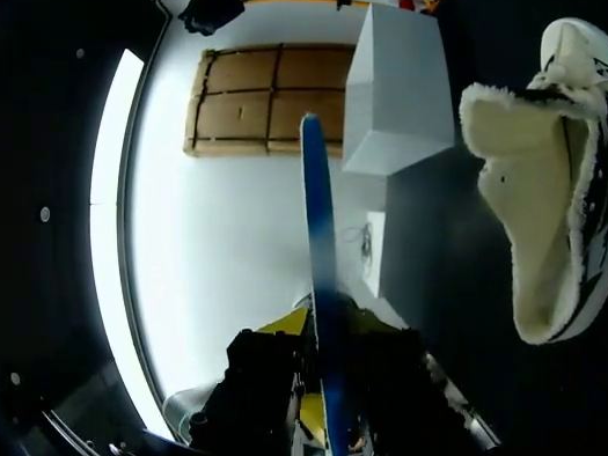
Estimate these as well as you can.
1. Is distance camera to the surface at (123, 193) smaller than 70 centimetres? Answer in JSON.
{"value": false}
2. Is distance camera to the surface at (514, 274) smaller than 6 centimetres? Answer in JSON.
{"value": false}
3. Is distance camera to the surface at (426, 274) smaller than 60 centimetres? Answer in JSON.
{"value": true}
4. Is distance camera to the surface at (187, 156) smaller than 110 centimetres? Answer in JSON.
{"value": false}
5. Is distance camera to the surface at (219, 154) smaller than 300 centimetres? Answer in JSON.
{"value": true}
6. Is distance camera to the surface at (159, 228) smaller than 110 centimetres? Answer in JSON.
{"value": false}
